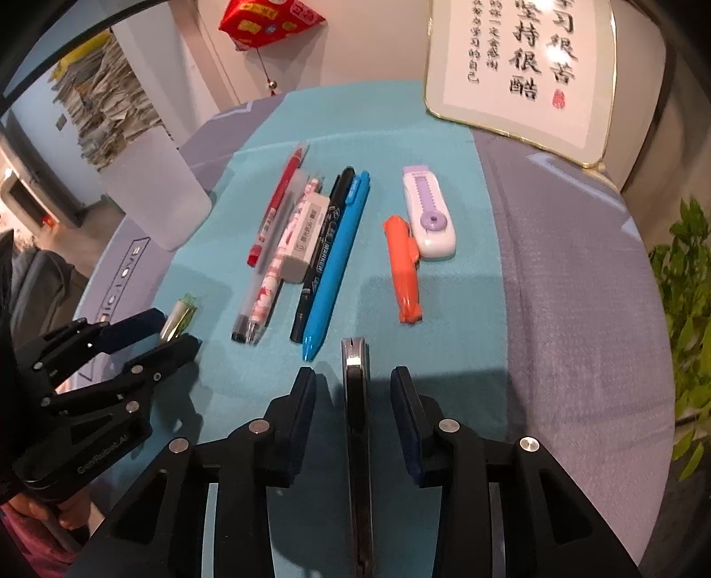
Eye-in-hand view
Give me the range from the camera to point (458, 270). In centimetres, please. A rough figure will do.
15 centimetres
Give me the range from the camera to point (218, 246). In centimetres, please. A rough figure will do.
19 centimetres
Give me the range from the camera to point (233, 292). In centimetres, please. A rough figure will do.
17 centimetres
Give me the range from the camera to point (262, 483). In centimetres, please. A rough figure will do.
6 centimetres
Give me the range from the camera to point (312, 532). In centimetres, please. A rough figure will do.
10 centimetres
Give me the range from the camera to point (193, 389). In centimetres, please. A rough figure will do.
14 centimetres
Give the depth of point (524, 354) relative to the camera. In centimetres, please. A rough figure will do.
12 centimetres
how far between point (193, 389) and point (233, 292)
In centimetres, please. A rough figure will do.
7 centimetres
